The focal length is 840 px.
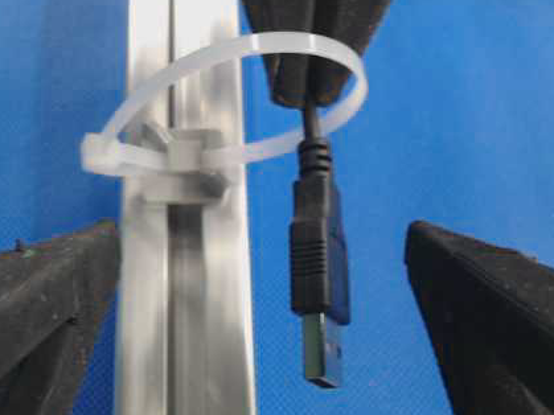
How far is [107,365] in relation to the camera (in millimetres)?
198

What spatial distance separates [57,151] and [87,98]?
0.064ft

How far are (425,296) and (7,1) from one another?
0.163 m

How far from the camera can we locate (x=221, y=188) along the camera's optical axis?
0.628 ft

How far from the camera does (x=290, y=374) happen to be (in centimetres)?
20.6

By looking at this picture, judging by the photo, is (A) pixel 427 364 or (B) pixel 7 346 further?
(A) pixel 427 364

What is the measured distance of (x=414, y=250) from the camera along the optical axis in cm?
15.1

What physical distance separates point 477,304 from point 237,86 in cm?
11.1

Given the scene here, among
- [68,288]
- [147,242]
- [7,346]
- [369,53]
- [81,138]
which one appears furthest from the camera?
[369,53]

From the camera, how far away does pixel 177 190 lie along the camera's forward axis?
7.39 inches

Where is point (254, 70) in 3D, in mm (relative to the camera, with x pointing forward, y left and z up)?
(251, 7, 41)

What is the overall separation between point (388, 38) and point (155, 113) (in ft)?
0.325

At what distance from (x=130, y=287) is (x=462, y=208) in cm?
10.7

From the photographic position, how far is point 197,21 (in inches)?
8.90

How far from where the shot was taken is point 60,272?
12.1cm

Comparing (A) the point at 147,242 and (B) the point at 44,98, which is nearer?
(A) the point at 147,242

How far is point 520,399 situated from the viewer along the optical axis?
0.119 m

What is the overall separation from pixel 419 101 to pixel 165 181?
101 millimetres

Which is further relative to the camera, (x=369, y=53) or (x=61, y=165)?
(x=369, y=53)

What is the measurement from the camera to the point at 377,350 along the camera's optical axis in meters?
0.214

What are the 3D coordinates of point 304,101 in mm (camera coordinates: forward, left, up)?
(165, -5, 21)

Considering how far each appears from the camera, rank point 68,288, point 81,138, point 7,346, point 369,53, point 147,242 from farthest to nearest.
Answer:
point 369,53 > point 81,138 > point 147,242 > point 68,288 > point 7,346

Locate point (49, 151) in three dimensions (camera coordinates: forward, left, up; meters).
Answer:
(0.224, 0.061, 0.015)
